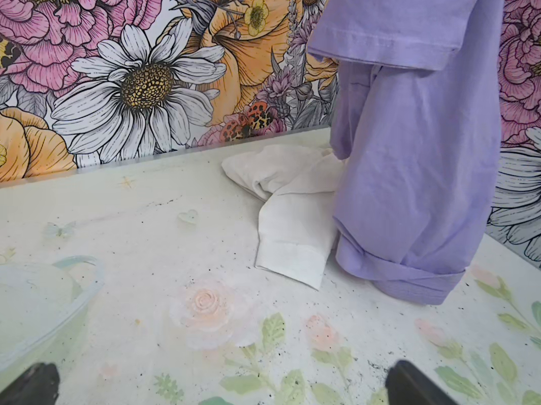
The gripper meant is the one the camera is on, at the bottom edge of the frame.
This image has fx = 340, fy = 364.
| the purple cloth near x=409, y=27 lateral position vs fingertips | right 18.6 centimeters |
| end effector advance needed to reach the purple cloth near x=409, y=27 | 30.1 centimeters |
